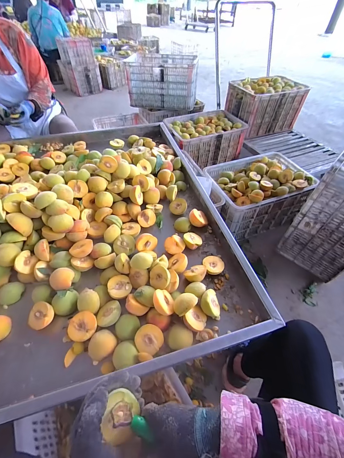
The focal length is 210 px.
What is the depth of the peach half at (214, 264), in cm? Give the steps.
Edges: (202, 263), (224, 263)
True span ~ 6.4 cm
Span in pixels = 224 - 202 = 22 px
Depth = focal length * true span / span in pixels = 210 * 6.4 / 22 = 61.1 cm
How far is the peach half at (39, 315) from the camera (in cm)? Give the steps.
Edges: (41, 301), (41, 330)
True span ~ 6.8 cm
Span in pixels = 330 - 301 = 29 px
Depth = focal length * true span / span in pixels = 210 * 6.8 / 29 = 49.2 cm
